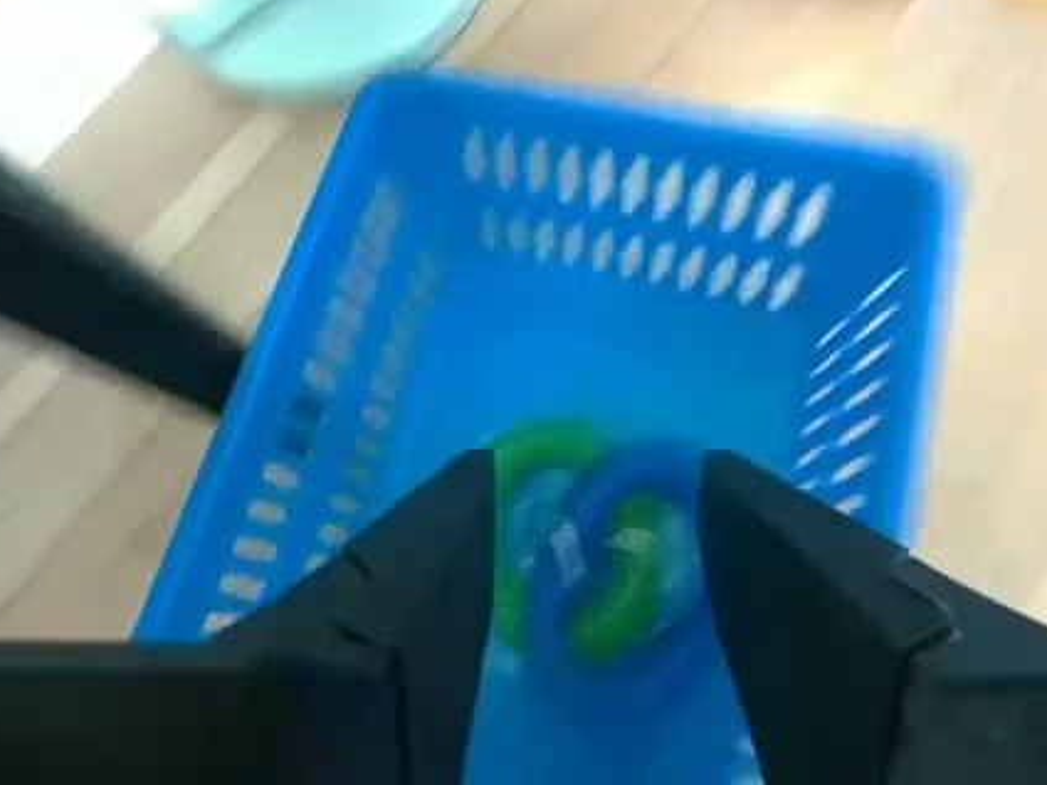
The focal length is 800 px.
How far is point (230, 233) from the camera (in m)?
0.225
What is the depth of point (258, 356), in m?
0.144
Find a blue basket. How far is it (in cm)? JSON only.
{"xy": [653, 270], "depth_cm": 18.7}
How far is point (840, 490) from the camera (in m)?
0.142
